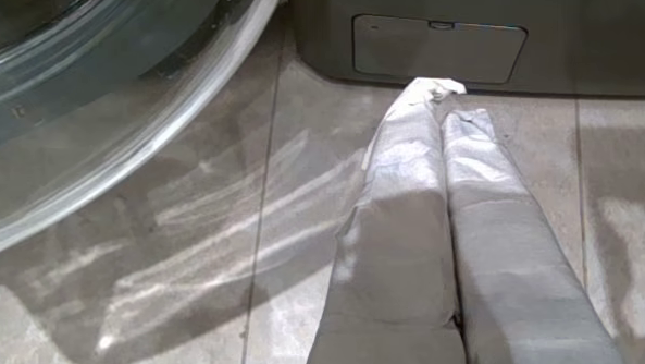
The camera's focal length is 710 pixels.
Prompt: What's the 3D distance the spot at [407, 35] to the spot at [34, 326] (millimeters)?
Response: 454 mm

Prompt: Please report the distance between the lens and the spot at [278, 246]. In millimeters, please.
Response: 716 mm

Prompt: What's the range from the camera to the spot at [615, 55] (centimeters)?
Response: 66.1 cm

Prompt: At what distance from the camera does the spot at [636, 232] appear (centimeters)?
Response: 70.1 cm

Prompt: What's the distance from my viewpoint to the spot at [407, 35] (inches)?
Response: 25.9 in

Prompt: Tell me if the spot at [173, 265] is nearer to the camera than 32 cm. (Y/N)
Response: N

